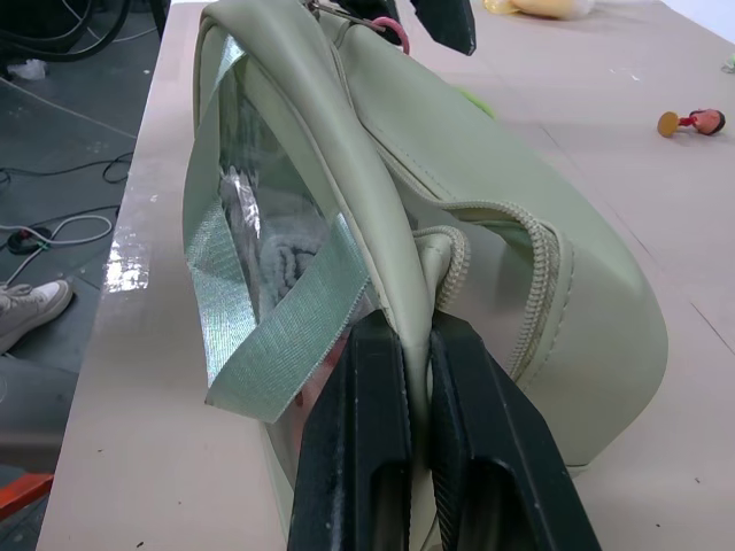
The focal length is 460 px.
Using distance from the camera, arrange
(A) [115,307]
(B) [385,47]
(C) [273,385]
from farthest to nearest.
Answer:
(A) [115,307]
(B) [385,47]
(C) [273,385]

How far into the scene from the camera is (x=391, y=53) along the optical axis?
0.16 m

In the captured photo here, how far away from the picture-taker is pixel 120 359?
25.3 cm

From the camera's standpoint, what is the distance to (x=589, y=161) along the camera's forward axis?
40.9cm

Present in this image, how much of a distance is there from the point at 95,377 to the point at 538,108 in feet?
1.51

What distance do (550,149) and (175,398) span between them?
1.234 ft

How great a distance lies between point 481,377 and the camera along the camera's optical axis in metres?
0.07

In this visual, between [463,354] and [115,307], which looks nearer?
[463,354]

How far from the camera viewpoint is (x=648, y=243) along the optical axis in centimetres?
33.5

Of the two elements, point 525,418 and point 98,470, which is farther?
point 98,470

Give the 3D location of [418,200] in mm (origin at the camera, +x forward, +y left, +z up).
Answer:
(119, -15, 20)

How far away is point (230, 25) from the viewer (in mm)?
141

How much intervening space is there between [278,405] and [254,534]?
0.12 meters

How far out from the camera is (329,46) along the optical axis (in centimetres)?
13.1

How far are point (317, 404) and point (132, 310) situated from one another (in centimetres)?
24.5

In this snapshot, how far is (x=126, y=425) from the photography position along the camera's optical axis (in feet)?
0.75

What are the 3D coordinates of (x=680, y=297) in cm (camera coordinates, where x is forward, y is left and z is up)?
(29.9, -21.2, -1.4)

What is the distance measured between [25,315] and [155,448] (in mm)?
1115

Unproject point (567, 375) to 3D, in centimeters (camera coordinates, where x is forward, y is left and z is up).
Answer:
(9.6, -4.4, -2.1)

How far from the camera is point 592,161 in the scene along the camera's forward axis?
0.41 metres

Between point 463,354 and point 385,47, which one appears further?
point 385,47

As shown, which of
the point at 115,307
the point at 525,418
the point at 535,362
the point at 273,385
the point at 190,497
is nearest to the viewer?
the point at 525,418

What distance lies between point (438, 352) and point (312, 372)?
38 mm
